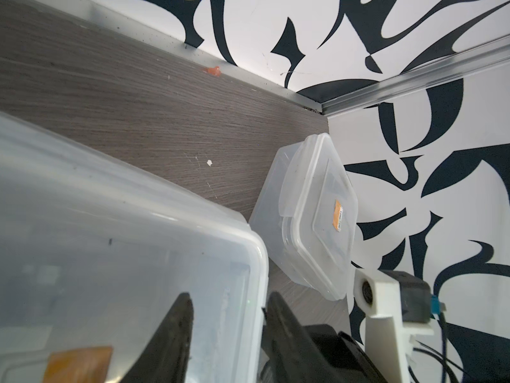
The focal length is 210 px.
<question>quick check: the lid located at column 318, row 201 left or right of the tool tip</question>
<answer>It's right for the lid located at column 318, row 201.</answer>
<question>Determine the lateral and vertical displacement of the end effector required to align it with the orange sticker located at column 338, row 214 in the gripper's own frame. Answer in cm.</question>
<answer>Move 16.3 cm right and 8.9 cm down.</answer>
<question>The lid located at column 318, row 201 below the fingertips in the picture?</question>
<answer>No.</answer>
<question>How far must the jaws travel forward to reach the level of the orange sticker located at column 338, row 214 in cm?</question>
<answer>The orange sticker located at column 338, row 214: 19.5 cm.</answer>
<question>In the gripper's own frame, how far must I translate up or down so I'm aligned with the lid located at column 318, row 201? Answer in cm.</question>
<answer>Go 5.4 cm down.</answer>
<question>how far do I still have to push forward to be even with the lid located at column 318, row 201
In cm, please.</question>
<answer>Approximately 17.2 cm.</answer>
